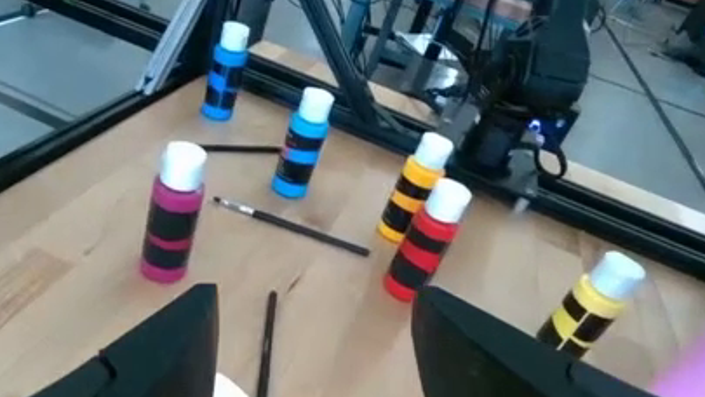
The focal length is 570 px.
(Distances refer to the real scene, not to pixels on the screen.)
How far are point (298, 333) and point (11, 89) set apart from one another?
2146 millimetres

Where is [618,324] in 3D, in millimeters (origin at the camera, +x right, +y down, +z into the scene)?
(231, 112, 533)

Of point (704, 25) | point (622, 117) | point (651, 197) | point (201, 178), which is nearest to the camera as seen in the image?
point (201, 178)

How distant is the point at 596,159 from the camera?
3257 millimetres

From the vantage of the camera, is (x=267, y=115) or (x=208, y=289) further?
(x=267, y=115)

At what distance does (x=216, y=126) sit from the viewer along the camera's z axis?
59.3 centimetres

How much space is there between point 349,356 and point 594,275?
0.18 metres

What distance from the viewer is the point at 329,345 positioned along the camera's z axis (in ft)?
1.28

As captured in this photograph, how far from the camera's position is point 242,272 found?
0.42m

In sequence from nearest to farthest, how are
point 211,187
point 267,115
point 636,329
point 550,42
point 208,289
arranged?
point 208,289 → point 211,187 → point 636,329 → point 550,42 → point 267,115

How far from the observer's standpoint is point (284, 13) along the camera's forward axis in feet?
9.88

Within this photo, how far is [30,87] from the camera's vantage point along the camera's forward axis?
2084 millimetres

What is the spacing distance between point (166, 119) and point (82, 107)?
69.08 inches

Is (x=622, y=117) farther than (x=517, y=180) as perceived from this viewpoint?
Yes

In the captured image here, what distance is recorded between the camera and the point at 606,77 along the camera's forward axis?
15.333ft

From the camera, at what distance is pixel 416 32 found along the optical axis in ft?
11.27

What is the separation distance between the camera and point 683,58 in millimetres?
5628

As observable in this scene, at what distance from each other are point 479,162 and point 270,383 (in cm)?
39.9

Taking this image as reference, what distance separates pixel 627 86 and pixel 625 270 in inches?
190.29

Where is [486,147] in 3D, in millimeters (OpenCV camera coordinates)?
(144, -56, 653)

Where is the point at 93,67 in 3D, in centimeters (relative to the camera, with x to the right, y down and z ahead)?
(-115.1, -58.6, 237.9)

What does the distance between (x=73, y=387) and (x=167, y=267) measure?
32.8 cm

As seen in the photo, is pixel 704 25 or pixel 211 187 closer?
pixel 211 187
